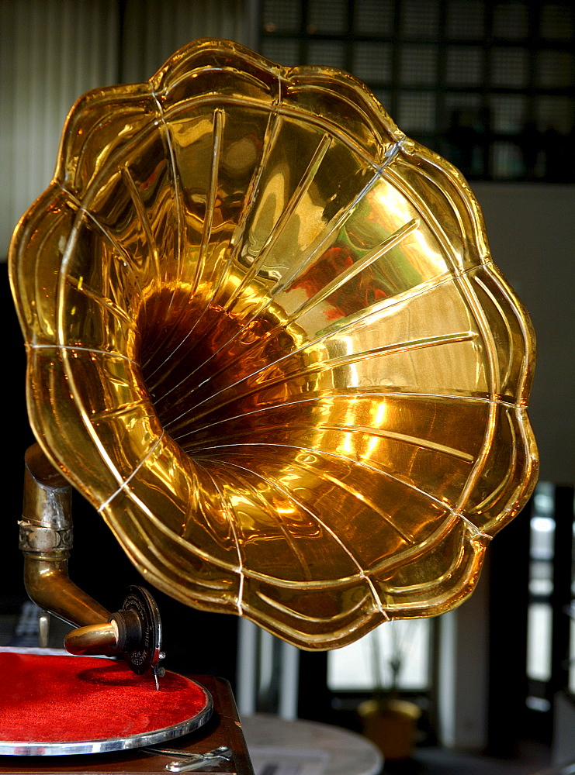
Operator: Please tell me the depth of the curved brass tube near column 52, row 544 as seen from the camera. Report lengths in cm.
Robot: 123.3
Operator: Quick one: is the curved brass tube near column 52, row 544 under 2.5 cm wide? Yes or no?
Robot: No.
